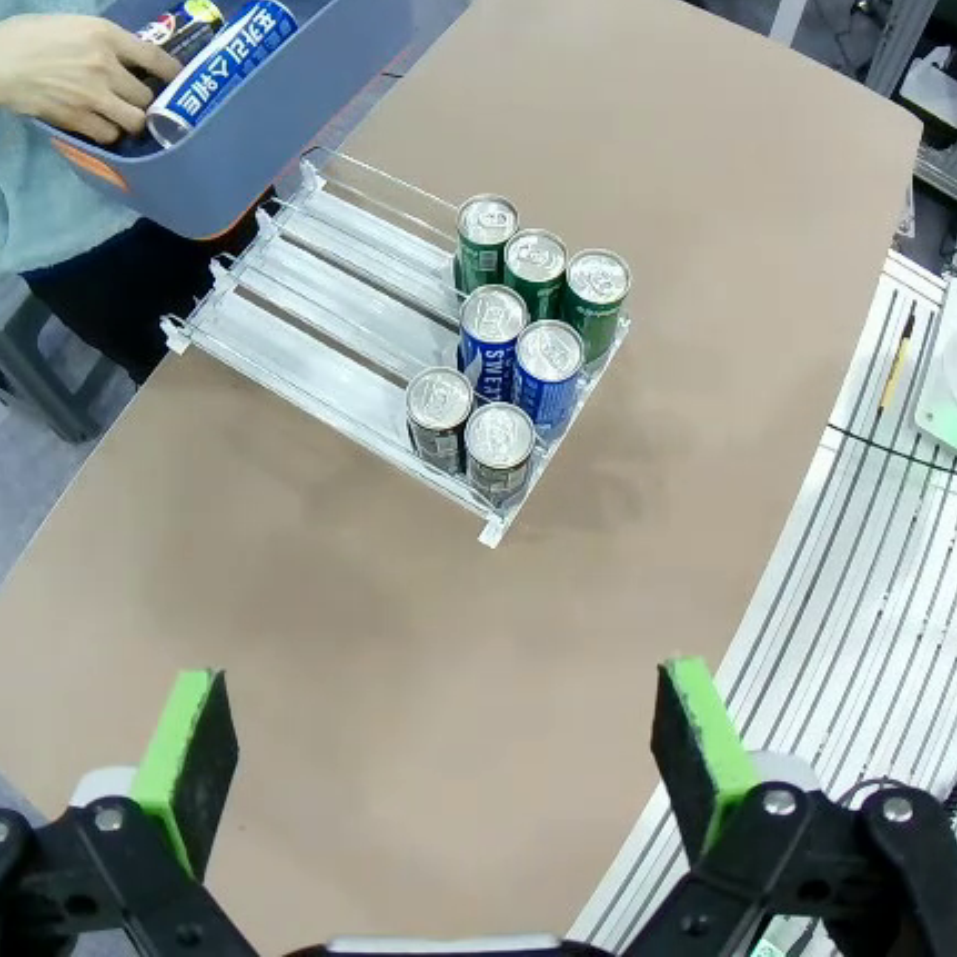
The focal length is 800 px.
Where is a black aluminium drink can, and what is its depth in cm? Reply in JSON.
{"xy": [438, 391], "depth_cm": 60.2}
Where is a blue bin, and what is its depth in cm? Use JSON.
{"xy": [178, 189], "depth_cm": 51.6}
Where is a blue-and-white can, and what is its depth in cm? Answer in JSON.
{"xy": [256, 34], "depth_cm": 56.1}
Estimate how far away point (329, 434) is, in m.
0.728
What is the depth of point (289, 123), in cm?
56.4
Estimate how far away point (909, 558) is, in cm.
79.9
